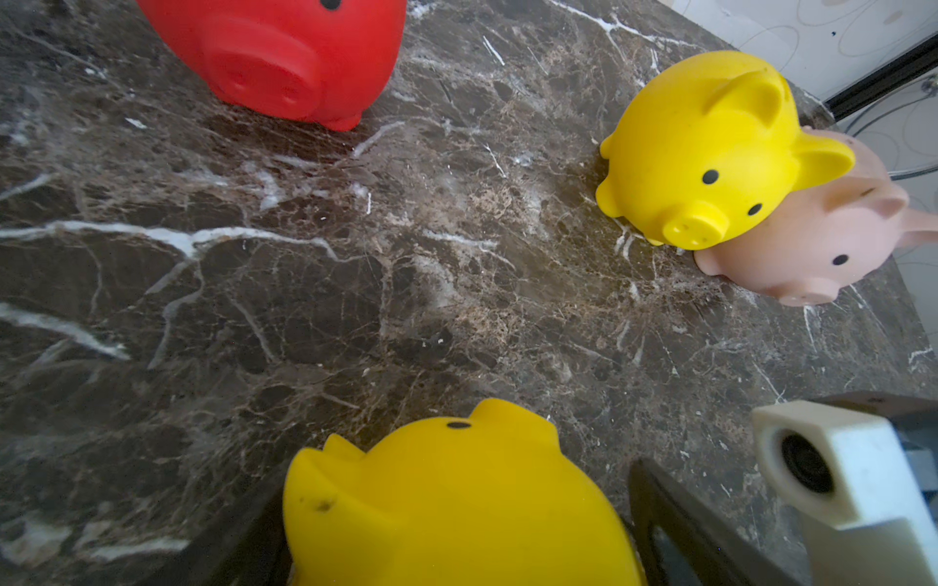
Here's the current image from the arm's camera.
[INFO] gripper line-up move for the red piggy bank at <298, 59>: 5.9 centimeters to the left, 10.4 centimeters up
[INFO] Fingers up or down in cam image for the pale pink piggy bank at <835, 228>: up
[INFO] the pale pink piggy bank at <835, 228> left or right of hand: right
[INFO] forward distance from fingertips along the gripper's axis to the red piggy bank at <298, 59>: 7.6 centimeters
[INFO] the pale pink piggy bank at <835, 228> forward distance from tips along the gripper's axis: 13.7 centimeters
